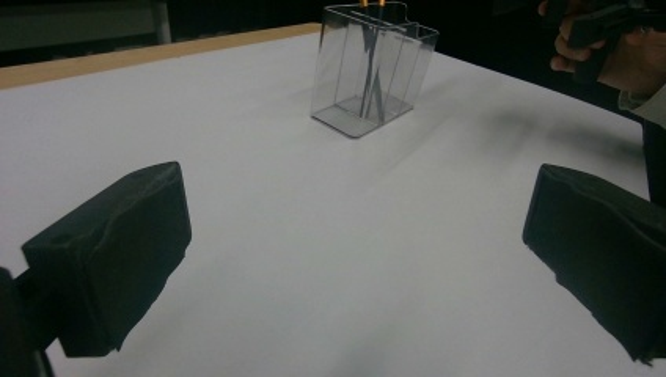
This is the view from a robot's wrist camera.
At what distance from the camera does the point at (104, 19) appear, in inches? It's 58.5 in away.
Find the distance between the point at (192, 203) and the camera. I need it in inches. 8.9 in or so.
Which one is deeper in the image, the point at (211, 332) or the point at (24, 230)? The point at (24, 230) sits farther back.
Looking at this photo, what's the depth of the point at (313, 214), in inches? It's about 9.3 in away.
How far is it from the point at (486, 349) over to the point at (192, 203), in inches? Roughly 7.6 in in a straight line.
